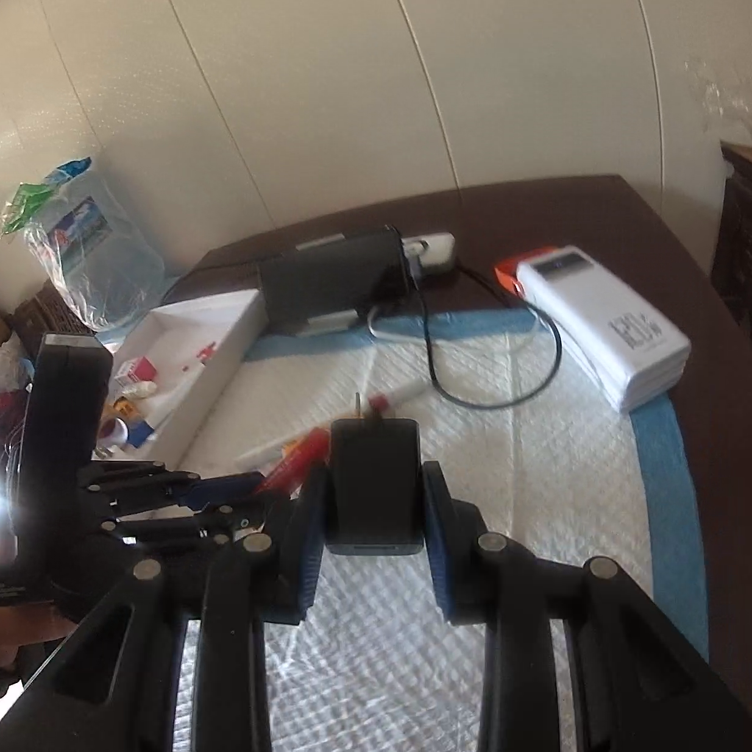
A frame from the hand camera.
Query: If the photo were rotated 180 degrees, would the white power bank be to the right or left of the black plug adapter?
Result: left
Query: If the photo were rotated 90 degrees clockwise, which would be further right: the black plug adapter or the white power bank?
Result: the white power bank
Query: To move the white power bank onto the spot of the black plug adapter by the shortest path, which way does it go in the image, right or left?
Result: left
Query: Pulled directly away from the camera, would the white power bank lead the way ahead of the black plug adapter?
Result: yes
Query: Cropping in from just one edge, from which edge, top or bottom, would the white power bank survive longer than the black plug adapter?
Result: bottom
